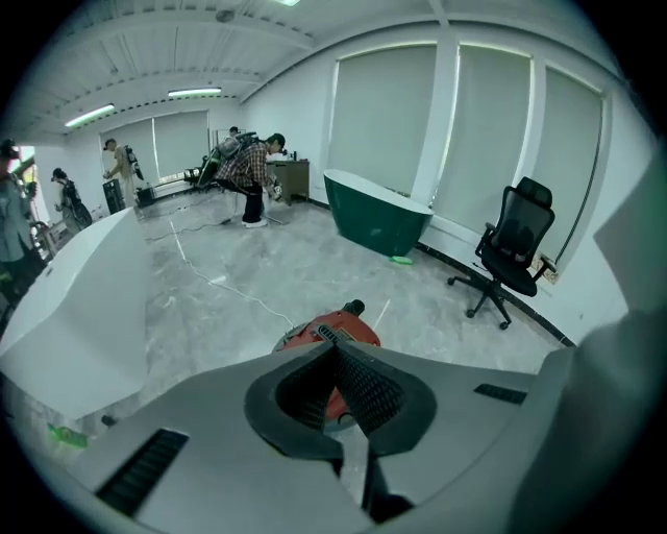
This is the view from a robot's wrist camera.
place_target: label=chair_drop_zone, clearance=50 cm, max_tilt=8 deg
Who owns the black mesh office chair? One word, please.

Unknown

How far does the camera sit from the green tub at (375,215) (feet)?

4.6 feet

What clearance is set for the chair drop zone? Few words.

50 cm

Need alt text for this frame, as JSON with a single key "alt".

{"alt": "Fisheye view over a gripper of a bright room with people, freestanding bathtubs and an office chair on a shiny grey floor"}

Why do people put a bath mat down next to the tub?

It soaks up drips and helps keep people from slipping on a wet floor.

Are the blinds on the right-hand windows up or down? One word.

Down

